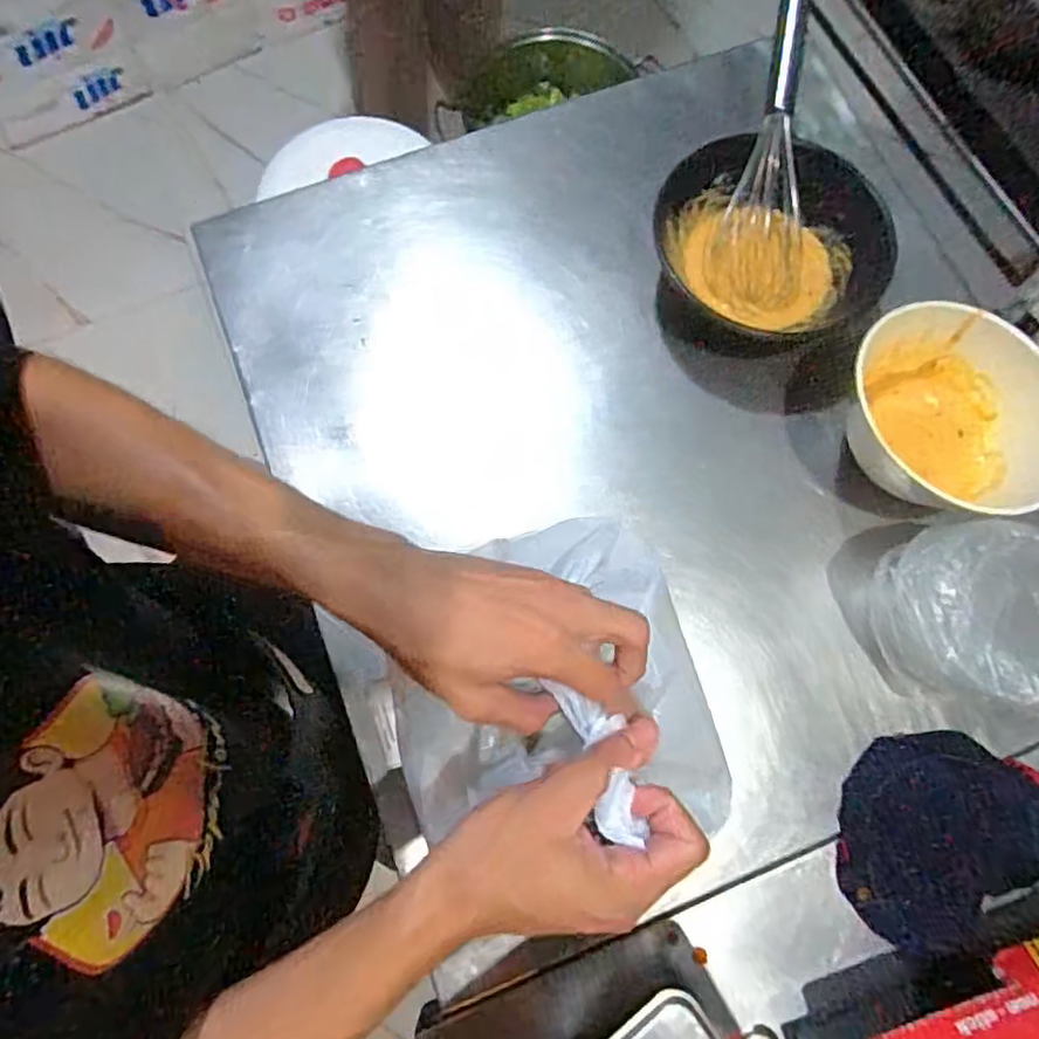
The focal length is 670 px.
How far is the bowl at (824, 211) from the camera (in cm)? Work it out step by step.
Endpoints: (654, 243), (898, 244)
Actual size ~ 21.3 cm
Size in pixels = sqrt((898 - 654)**2 + (244 - 243)**2) = 244 px
Distance from the camera = focal length * actual size / size in pixels = 670 * 21.3 / 244 = 58.5 cm
